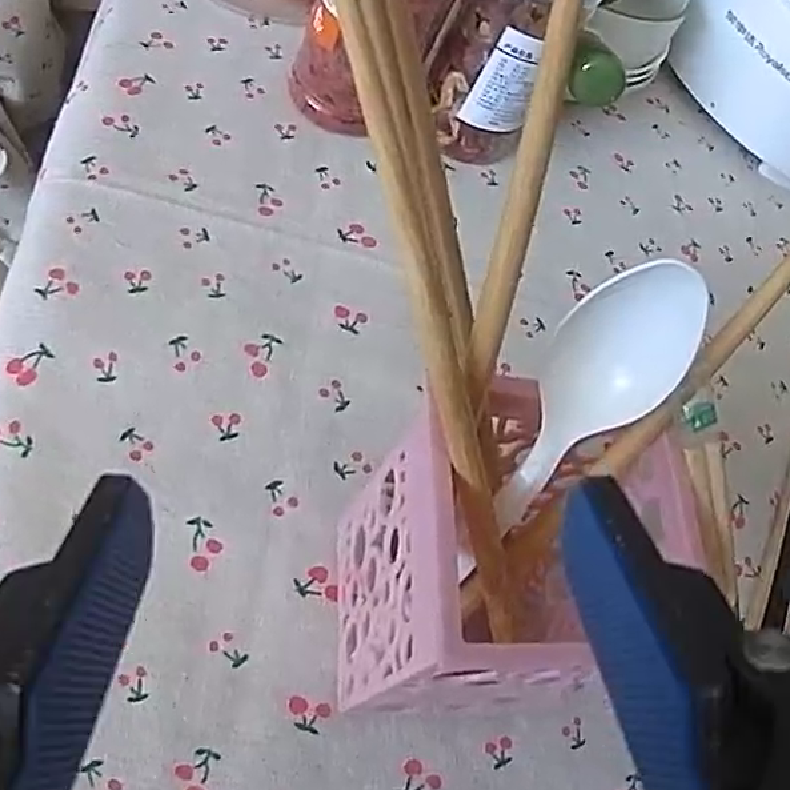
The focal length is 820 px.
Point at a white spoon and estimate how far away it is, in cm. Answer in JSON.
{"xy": [624, 347], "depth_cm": 19.9}
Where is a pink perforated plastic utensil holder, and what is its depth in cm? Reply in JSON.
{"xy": [408, 654], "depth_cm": 18.1}
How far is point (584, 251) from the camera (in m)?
0.40
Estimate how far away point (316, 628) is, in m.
0.25
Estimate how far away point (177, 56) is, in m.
0.39
